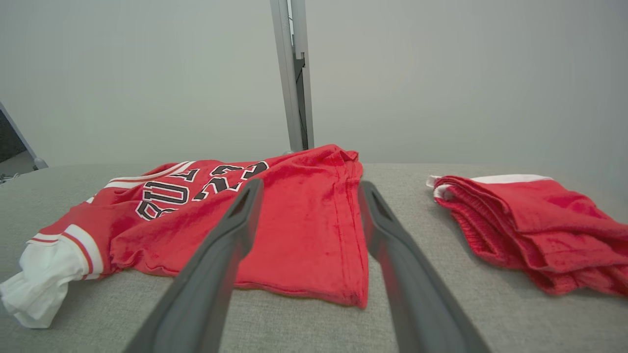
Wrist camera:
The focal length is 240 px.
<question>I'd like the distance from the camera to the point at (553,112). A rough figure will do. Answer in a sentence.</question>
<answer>The z-distance from the camera to the point at (553,112) is 56cm.</answer>
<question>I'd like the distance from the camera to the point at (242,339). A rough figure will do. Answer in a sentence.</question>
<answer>The z-distance from the camera to the point at (242,339) is 17cm.</answer>
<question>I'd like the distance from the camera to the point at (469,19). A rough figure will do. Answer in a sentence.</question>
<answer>The z-distance from the camera to the point at (469,19) is 50cm.</answer>
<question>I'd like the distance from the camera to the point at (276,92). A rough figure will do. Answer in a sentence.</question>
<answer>The z-distance from the camera to the point at (276,92) is 63cm.</answer>
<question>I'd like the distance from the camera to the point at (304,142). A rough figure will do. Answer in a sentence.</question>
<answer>The z-distance from the camera to the point at (304,142) is 73cm.</answer>
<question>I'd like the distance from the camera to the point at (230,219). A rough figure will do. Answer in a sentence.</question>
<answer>The z-distance from the camera to the point at (230,219) is 8cm.</answer>
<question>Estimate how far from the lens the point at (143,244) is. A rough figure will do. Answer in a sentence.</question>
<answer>Seen from the camera, the point at (143,244) lies at a depth of 23cm.</answer>
